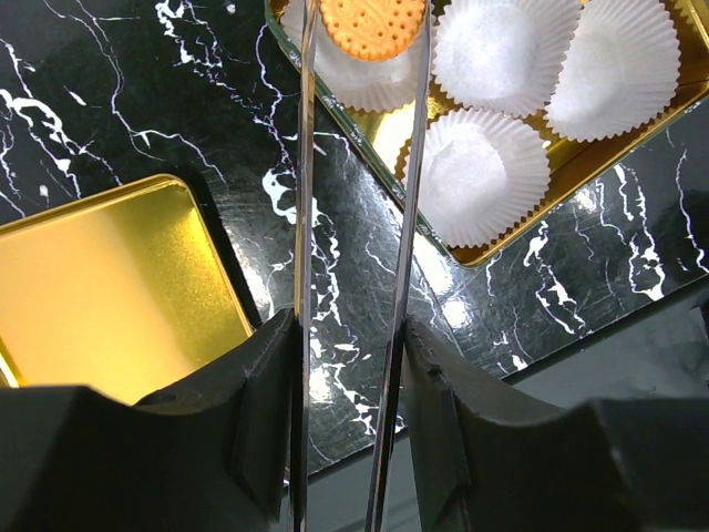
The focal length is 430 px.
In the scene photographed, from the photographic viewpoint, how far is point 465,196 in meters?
0.242

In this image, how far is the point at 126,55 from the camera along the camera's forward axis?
9.52 inches

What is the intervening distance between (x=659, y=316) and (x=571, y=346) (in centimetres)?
6.5

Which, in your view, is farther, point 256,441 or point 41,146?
point 41,146

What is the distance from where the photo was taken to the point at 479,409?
0.232 feet

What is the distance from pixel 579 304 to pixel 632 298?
38 mm

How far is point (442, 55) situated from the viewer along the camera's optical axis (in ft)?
0.735

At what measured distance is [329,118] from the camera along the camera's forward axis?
0.841 feet

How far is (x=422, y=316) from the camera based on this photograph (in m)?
0.292

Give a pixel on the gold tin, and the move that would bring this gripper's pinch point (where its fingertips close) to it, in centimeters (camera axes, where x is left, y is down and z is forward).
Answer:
(487,253), offset (-7.4, -2.8, 8.7)

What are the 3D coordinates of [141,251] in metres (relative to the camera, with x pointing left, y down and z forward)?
(0.134, -0.012, 0.268)

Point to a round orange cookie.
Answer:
[372, 28]

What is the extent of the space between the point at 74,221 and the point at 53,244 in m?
0.021

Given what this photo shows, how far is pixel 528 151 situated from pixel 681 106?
7.9 cm

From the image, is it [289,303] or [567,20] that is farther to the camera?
[289,303]

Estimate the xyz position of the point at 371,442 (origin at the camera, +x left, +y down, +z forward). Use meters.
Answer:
(-0.011, 0.126, 0.315)

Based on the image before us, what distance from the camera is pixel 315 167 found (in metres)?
0.264

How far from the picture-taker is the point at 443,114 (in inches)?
9.51

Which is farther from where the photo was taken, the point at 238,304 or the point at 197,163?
the point at 238,304
